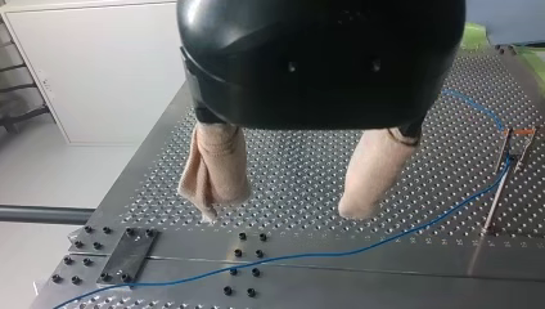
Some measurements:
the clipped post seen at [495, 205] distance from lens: 51.3 cm.
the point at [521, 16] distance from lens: 104.1 cm.
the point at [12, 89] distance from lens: 217.2 cm.
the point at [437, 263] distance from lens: 50.6 cm.
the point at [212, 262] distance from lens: 53.7 cm.
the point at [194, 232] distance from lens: 58.4 cm.
